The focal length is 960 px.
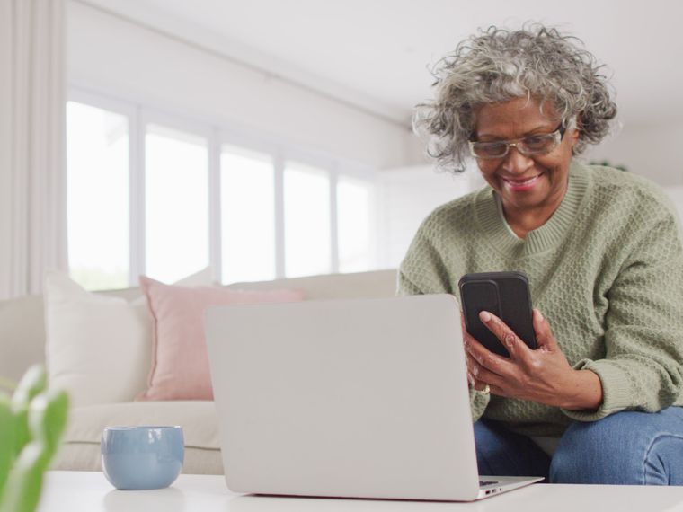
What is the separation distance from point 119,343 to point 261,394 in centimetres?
174

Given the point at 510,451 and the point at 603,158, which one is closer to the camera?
the point at 510,451

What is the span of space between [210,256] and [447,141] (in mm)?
4904

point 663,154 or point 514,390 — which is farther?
point 663,154

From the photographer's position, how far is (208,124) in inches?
258

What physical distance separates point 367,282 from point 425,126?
96 centimetres

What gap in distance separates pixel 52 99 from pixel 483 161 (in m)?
3.72

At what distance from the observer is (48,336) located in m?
2.78

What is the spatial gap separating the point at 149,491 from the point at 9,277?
3617 mm

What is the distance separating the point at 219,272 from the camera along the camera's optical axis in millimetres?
6580

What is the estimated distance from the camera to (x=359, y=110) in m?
7.95

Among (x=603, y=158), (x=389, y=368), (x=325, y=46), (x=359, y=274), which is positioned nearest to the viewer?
(x=389, y=368)

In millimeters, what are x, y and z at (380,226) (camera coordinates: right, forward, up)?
(348, 8488, 259)

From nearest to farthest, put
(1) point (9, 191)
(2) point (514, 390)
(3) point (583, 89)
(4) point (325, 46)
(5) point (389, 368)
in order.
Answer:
(5) point (389, 368), (2) point (514, 390), (3) point (583, 89), (1) point (9, 191), (4) point (325, 46)

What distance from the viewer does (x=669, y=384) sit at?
140 centimetres

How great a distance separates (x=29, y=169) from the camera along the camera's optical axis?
4.73 metres

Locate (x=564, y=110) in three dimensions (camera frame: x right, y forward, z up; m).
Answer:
(0.37, 1.56, 0.24)

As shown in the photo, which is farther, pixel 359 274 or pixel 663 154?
pixel 663 154

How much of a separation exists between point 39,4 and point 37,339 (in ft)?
8.07

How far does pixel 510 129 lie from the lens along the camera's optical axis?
61.9 inches

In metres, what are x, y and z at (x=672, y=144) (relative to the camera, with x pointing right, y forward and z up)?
(3.09, 8.87, 1.04)

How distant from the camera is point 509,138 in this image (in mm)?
1575

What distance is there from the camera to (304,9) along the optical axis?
566cm
